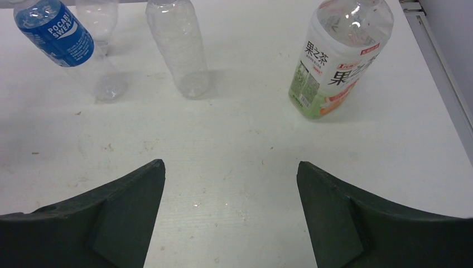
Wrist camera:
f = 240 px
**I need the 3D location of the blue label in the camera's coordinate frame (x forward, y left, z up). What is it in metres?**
(0.309, 0.224, 0.124)

